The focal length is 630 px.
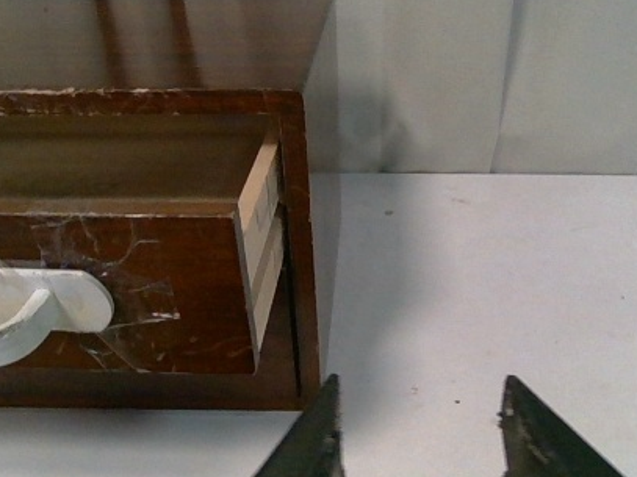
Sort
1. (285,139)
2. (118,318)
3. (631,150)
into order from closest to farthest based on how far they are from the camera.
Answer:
(118,318)
(285,139)
(631,150)

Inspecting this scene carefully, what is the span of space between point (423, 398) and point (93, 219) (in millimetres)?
258

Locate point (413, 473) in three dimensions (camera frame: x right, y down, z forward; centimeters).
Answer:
(5.5, 13.6, 35.6)

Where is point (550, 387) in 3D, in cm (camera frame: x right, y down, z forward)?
(15.6, 10.0, 40.8)

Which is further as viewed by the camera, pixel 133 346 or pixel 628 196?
pixel 628 196

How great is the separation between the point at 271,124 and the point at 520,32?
353 mm

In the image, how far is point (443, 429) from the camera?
0.382m

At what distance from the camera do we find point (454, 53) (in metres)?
0.590

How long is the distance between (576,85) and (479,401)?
1.168 feet

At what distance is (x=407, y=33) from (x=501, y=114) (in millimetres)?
127

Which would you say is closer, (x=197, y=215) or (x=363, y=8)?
(x=197, y=215)

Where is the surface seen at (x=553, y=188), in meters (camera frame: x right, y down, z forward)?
(0.247, -0.053, 0.643)

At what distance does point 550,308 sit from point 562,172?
0.233m

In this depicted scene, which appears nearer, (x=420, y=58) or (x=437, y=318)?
(x=437, y=318)

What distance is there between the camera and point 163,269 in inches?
9.23

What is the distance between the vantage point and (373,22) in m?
0.585

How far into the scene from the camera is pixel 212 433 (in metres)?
0.388

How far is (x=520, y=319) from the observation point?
47.0 cm

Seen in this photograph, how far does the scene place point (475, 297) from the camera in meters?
0.496

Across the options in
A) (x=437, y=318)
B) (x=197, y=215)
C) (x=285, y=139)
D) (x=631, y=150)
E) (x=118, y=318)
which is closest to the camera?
(x=197, y=215)

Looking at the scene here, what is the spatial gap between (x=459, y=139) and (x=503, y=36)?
115 millimetres

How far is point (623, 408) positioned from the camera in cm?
38.8

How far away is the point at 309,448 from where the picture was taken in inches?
3.18
